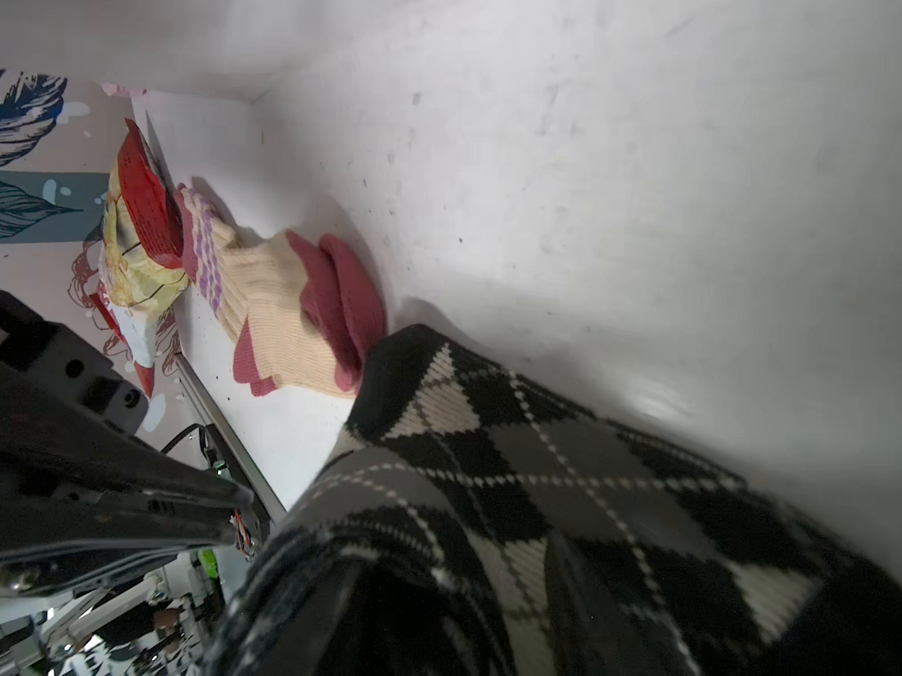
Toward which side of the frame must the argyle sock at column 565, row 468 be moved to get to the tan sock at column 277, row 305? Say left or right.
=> left
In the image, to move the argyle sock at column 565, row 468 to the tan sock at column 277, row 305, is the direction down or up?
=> up
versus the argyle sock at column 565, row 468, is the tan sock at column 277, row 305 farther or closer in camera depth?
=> farther
